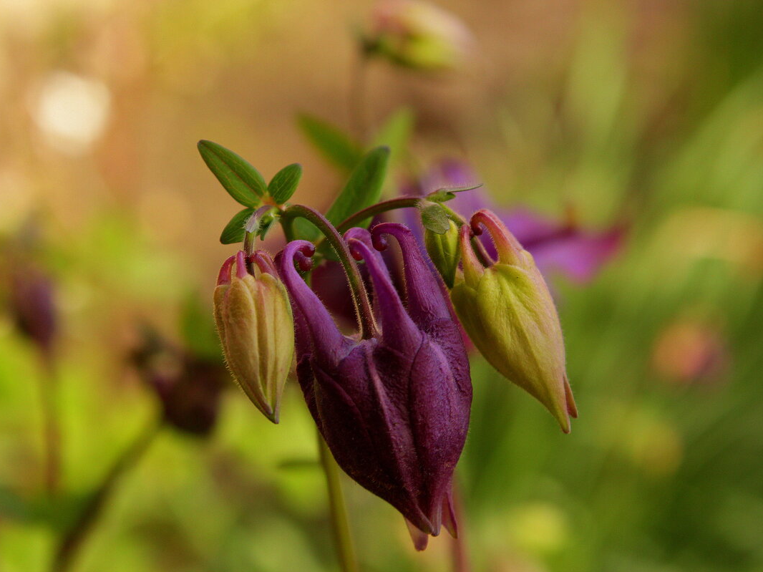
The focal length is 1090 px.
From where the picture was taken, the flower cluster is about 0.129 m away.
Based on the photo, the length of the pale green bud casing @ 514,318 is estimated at 0.029 m.
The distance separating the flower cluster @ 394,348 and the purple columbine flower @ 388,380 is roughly 0.004 m.
